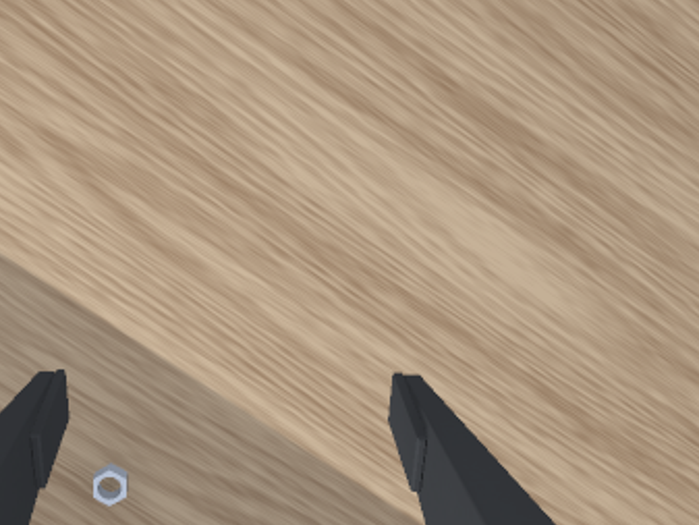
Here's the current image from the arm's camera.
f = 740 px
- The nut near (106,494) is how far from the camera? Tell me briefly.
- Looking through the camera, the nut near (106,494) is about 214mm away.
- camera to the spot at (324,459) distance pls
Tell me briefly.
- Along the camera's viewing axis, the spot at (324,459) is 229mm out.
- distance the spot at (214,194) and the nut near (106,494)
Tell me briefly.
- From the spot at (214,194) to the nut near (106,494) it is 95mm.
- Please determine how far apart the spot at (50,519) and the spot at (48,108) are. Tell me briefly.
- Taking depth into account, the spot at (50,519) and the spot at (48,108) are 122mm apart.
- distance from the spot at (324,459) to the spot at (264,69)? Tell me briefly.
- Taking depth into account, the spot at (324,459) and the spot at (264,69) are 118mm apart.
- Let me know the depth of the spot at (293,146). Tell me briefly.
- Seen from the camera, the spot at (293,146) lies at a depth of 212mm.
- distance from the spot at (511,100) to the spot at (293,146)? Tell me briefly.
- From the spot at (511,100) to the spot at (293,146) it is 65mm.
